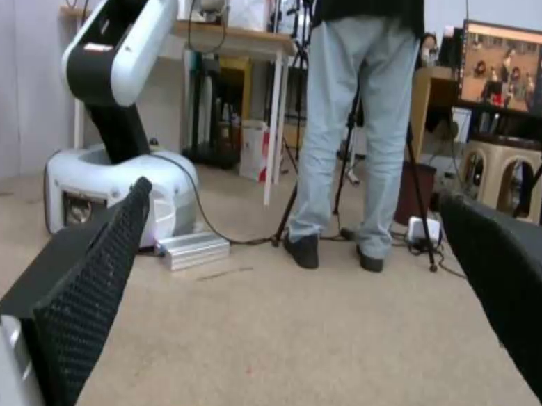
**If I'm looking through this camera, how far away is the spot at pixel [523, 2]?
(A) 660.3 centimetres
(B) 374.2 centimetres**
B

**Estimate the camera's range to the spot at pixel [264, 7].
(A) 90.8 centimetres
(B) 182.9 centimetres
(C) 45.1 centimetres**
B

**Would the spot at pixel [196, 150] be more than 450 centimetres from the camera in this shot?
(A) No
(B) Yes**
A

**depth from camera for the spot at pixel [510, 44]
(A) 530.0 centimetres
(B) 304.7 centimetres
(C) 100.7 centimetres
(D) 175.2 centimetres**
D

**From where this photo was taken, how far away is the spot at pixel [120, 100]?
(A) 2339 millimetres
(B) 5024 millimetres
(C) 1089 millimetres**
C

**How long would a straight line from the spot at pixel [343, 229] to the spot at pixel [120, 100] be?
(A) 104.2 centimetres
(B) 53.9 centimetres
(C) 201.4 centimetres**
A

